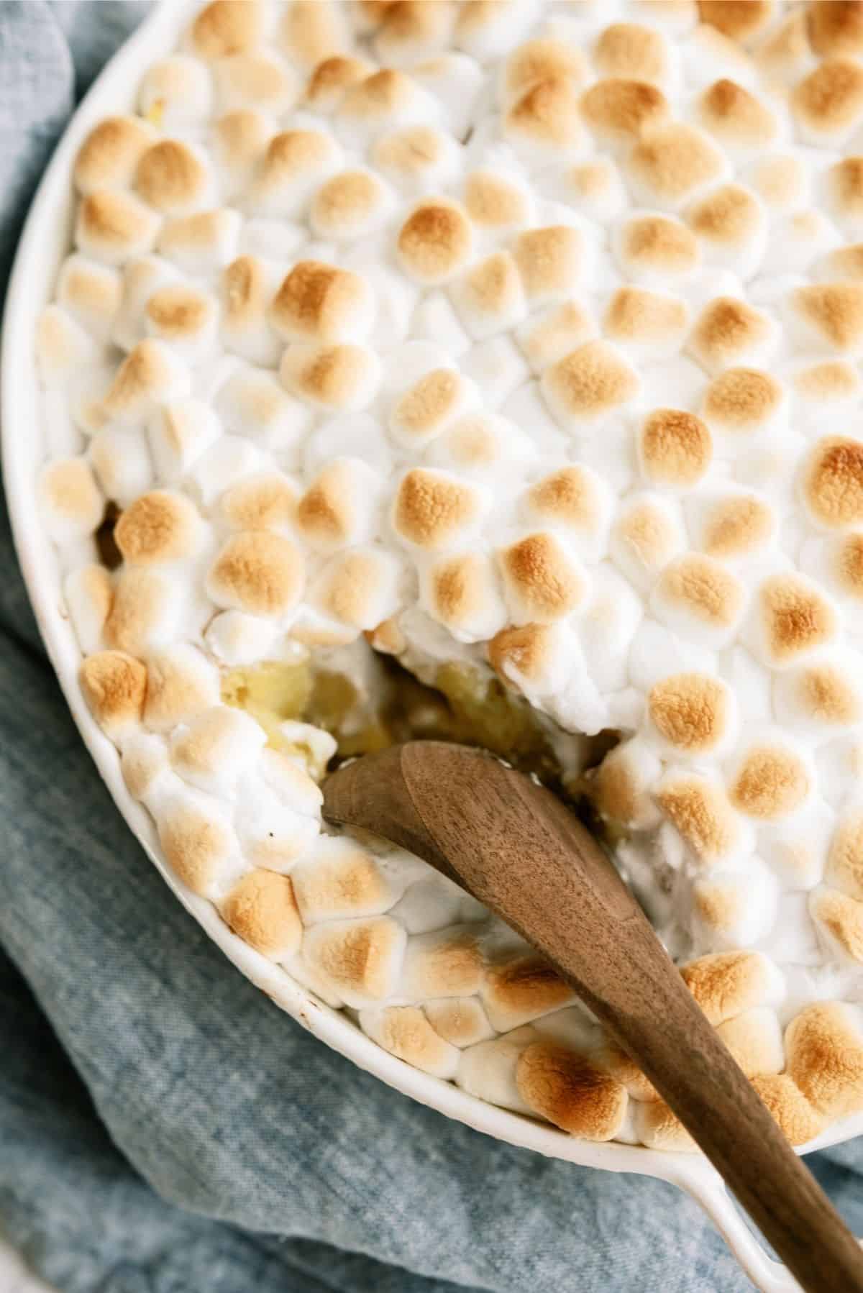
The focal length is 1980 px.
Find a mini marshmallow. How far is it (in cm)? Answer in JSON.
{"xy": [587, 385], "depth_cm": 33.8}
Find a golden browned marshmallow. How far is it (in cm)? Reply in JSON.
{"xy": [571, 1092], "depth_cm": 31.5}
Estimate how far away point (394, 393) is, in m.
0.346
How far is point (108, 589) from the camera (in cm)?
35.1
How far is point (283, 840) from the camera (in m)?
0.332
